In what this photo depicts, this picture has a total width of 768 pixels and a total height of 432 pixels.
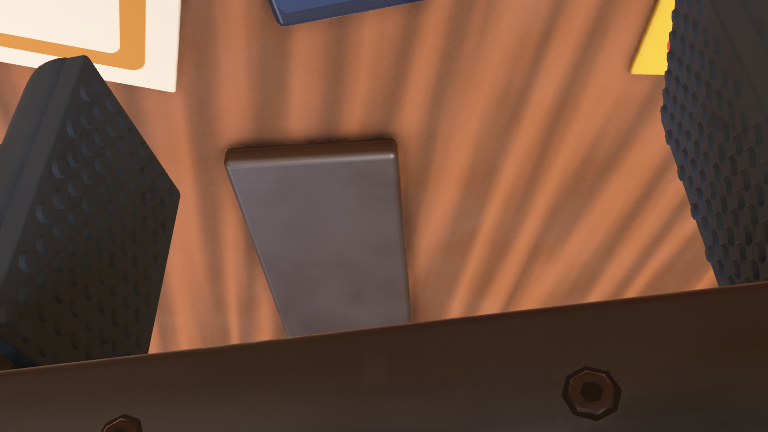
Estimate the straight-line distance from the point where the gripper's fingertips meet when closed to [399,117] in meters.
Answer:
0.239

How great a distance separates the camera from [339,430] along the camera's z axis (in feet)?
0.211

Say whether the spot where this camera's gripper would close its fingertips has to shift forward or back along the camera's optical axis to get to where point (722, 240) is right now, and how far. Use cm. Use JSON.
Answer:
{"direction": "back", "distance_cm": 2.1}

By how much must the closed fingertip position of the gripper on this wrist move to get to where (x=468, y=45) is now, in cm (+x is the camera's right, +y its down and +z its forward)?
(3.7, -5.4, 20.2)

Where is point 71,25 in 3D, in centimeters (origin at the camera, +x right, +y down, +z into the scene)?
(-13.5, -8.2, 31.5)

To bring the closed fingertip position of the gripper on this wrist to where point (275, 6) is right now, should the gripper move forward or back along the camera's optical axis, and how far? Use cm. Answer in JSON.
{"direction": "forward", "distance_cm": 17.3}

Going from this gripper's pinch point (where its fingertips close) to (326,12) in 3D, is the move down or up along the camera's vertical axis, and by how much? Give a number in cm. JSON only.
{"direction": "up", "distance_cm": 6.2}

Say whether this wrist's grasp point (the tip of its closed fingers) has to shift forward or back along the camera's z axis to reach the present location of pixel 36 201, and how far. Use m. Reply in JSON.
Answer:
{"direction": "back", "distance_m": 0.026}

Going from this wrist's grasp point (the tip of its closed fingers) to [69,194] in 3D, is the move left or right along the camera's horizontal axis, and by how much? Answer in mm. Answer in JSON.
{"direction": "left", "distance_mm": 49}

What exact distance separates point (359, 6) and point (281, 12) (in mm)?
33

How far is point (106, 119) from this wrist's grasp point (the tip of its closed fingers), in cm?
4.9

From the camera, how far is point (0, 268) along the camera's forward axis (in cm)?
9.6

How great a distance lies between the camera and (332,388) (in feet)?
0.220

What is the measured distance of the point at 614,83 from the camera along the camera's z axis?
351mm

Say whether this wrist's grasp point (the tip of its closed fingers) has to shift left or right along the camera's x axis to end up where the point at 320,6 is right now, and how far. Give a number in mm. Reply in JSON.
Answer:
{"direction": "left", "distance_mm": 27}

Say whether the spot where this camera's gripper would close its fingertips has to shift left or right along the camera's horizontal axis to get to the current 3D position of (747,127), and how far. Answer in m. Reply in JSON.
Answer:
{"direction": "right", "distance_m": 0.044}

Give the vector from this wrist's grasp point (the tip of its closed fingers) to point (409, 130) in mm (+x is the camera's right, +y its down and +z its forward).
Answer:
(12, -21, 245)

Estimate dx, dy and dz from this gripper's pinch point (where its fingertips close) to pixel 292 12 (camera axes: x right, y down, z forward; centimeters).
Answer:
(-3.9, -6.2, 17.5)
